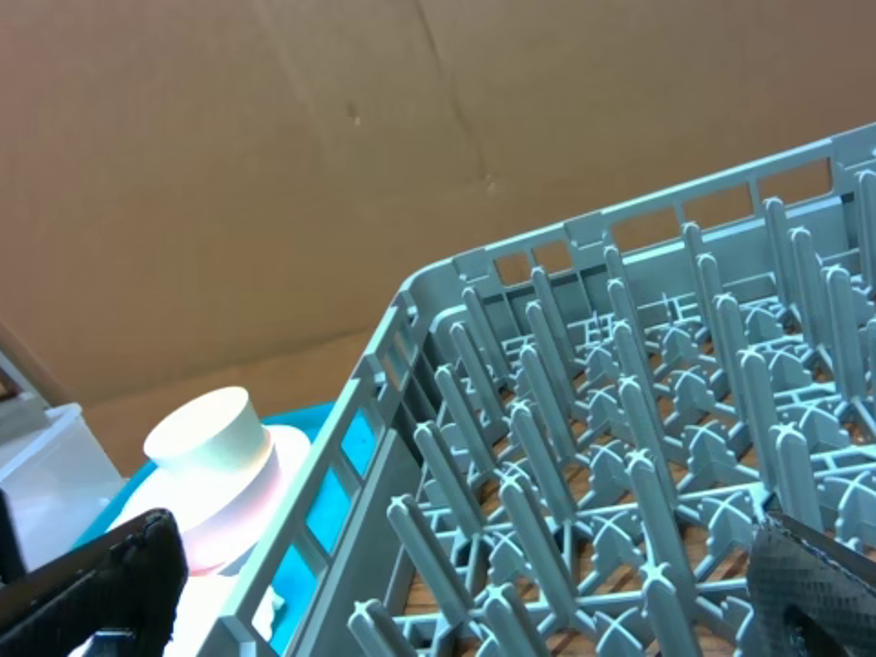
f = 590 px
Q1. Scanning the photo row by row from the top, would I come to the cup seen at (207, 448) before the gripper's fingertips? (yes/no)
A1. Yes.

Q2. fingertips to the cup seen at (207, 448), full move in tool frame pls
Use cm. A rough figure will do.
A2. 17 left, 16 down, 25 forward

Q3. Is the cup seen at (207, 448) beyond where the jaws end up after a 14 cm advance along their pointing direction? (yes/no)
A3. Yes.

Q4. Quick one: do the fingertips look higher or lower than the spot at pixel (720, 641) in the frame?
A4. Higher.

